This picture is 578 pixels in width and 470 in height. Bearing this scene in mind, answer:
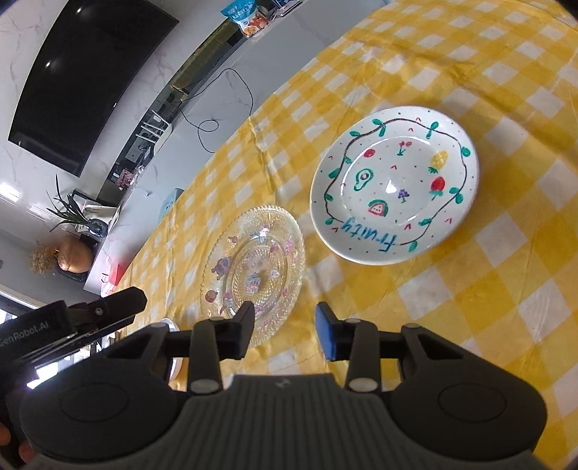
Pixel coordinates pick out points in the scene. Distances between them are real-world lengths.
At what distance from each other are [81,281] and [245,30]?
2378mm

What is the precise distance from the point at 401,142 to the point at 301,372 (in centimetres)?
20.5

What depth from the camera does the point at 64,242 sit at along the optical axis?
1.727 m

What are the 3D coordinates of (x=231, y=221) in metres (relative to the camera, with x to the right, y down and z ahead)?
(-0.068, -0.028, 0.343)

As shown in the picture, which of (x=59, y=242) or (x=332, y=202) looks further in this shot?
(x=59, y=242)

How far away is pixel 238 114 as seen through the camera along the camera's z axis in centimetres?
134.0

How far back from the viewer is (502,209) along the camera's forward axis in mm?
135

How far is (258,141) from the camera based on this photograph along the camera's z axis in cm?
37.1

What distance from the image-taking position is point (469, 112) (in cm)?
16.9

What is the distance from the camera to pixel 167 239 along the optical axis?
1.553ft

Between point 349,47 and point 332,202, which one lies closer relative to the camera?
point 332,202

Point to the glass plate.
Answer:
[255,271]

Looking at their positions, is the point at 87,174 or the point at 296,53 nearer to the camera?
the point at 296,53

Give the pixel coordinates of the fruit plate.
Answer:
[394,184]

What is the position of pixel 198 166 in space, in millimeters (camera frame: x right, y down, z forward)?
(-511, -458, 1505)

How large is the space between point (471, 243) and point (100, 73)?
1.722m

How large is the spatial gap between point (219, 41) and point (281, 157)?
149.6 cm

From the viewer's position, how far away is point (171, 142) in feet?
4.425

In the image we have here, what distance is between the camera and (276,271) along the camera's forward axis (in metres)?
0.250
